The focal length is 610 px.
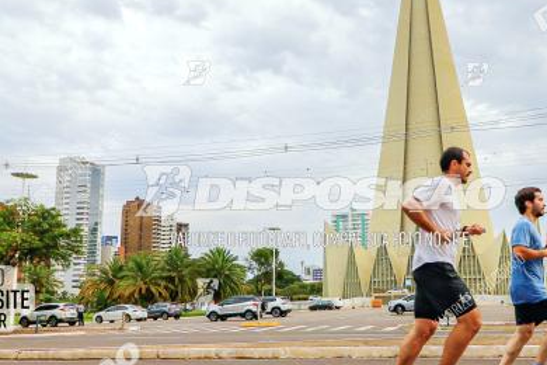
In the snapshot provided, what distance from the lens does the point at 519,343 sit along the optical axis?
5.69 metres

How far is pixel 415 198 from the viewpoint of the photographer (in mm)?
4705

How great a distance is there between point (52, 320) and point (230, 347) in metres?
33.7

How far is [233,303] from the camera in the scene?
143 ft

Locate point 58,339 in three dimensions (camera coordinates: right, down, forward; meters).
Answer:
(-6.77, 5.04, 20.11)

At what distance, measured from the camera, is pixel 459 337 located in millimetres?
4431

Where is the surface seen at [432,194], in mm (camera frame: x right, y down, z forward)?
(1264, 100, 4727)

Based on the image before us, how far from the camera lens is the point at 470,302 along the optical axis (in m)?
4.51

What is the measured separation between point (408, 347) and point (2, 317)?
7678 mm

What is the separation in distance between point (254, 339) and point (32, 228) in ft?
92.3

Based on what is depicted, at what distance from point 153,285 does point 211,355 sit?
52191 mm

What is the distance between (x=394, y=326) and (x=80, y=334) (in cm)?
1201

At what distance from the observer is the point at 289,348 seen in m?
9.64

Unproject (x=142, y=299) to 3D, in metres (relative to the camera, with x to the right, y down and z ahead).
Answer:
(-12.35, 11.39, 59.94)

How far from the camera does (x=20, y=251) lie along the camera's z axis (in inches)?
1586

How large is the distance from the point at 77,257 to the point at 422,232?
4419 centimetres

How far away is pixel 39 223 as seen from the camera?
4127cm

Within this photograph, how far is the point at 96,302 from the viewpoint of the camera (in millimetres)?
61710
